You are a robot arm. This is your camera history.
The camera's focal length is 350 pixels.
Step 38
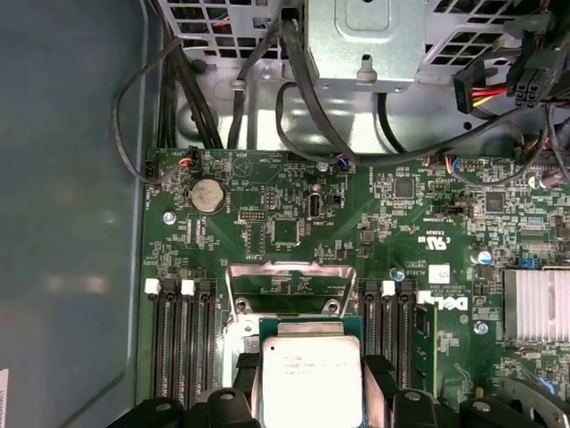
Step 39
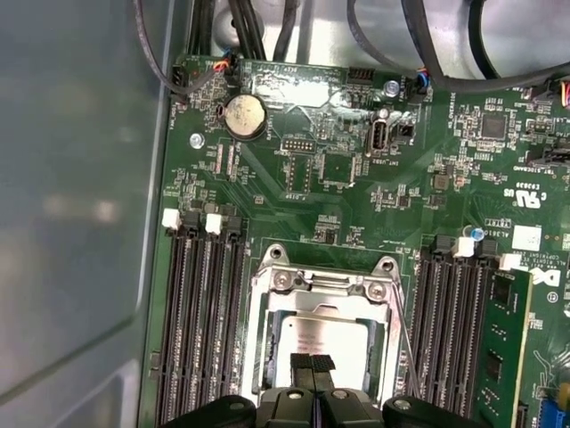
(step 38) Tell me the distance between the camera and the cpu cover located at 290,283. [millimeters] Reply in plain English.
It's roughly 217 millimetres from the lens.
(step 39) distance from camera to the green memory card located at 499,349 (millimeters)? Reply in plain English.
I'd say 154 millimetres.
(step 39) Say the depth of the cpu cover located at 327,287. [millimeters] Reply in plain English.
I'd say 171 millimetres.
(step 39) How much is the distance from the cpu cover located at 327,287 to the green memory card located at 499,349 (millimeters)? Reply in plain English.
Roughly 80 millimetres.
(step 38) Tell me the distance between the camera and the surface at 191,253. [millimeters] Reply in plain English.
The camera is 217 millimetres from the surface at 191,253.
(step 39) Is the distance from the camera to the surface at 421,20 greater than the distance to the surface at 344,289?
no
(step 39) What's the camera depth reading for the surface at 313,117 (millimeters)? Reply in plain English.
About 177 millimetres from the camera.
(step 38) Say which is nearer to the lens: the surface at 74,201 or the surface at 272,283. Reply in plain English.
The surface at 74,201 is closer.
